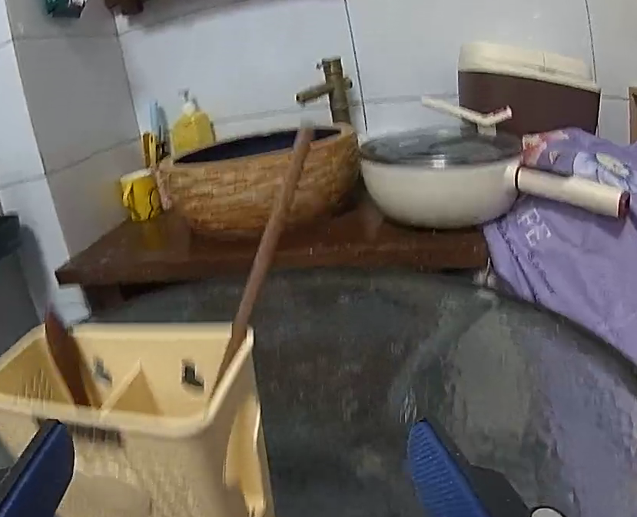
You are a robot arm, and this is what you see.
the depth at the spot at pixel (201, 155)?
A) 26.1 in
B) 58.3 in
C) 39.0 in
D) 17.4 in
C
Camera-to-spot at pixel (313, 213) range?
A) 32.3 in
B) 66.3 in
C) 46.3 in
A
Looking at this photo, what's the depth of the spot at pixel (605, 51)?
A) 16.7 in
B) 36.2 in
B
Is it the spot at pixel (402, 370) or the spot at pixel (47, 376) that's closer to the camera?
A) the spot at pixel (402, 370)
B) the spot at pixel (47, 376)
B
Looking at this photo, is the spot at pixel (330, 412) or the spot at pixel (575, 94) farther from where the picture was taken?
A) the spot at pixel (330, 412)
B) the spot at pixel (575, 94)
B
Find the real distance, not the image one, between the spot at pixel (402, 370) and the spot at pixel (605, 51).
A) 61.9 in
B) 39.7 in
B
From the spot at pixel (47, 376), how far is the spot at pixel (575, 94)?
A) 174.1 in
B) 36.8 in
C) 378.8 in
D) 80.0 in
B
